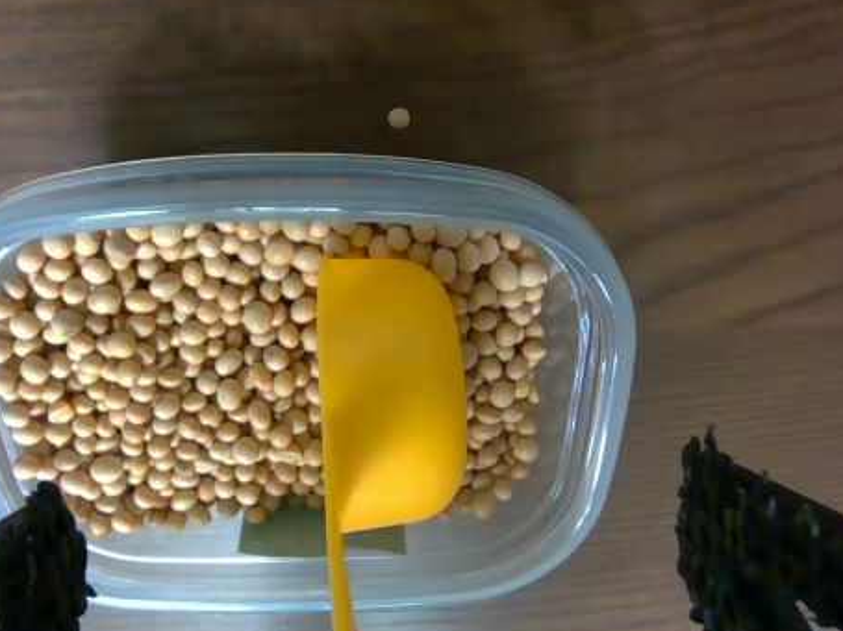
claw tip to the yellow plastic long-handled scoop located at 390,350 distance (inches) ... 1.8
